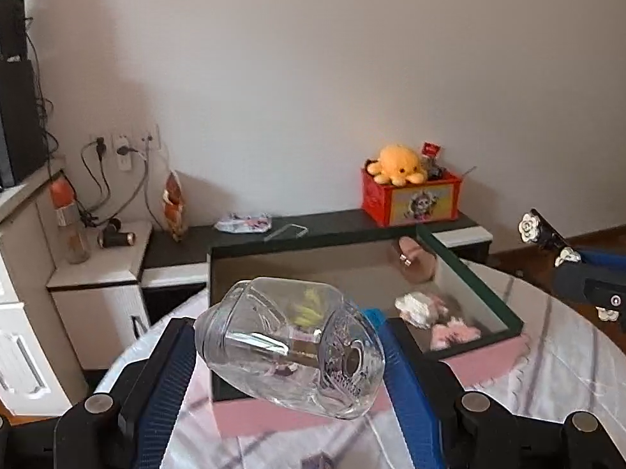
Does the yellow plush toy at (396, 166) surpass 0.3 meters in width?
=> Nope.
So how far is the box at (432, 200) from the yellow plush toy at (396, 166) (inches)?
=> Around 7.6 inches.
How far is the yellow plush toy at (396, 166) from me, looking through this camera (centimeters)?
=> Around 128.1 centimeters.
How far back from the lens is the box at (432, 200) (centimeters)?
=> Around 133.0 centimeters.
